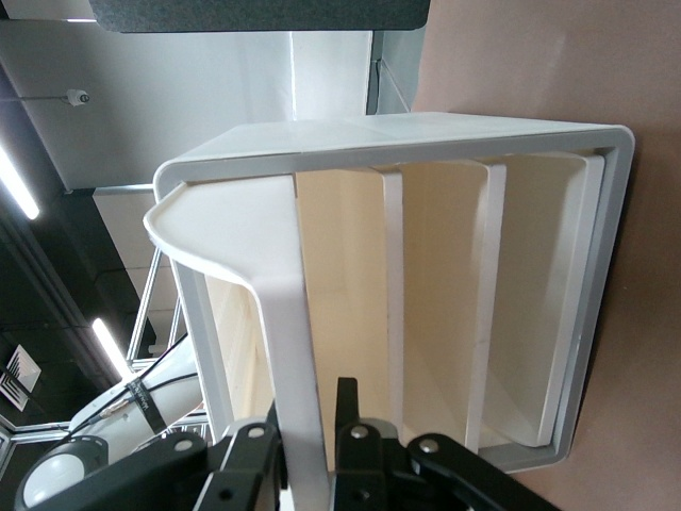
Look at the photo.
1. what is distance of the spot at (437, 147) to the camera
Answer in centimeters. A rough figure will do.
The camera is 24 cm from the spot at (437, 147).
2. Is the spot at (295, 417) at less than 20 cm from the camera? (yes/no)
yes
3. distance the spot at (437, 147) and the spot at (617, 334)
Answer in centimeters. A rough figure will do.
Looks like 19 cm.
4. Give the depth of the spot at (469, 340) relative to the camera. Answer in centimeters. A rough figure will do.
Estimated at 32 cm.
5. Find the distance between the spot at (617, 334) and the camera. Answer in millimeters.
I'd say 289 mm.
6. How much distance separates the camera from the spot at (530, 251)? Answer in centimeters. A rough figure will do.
31 cm.
